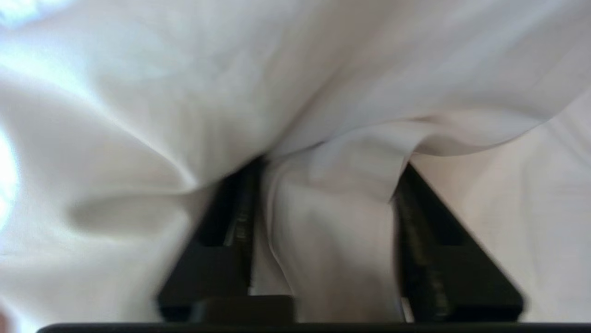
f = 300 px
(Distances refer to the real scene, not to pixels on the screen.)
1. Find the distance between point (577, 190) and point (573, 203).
0.4 in
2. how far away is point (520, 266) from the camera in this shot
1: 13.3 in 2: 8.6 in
2: 8.6 in
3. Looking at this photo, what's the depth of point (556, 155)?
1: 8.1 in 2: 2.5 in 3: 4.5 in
1: 8.1 in
